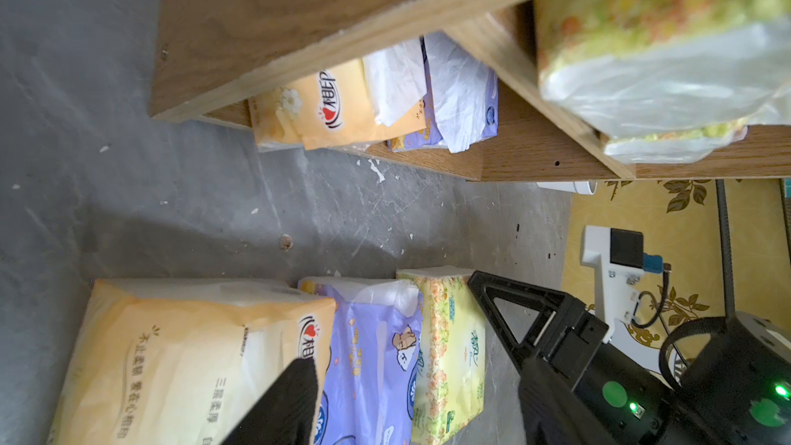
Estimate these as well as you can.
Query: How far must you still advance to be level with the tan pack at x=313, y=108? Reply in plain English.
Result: The gripper's remaining advance to be level with the tan pack at x=313, y=108 is 95 millimetres.
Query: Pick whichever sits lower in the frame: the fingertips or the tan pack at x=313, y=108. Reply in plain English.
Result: The fingertips are lower in the frame.
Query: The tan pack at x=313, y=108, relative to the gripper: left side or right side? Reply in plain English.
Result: Relative to the gripper, the tan pack at x=313, y=108 is on the left.
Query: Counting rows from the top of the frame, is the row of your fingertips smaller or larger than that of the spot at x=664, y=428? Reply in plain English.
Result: The row number is smaller for the fingertips.
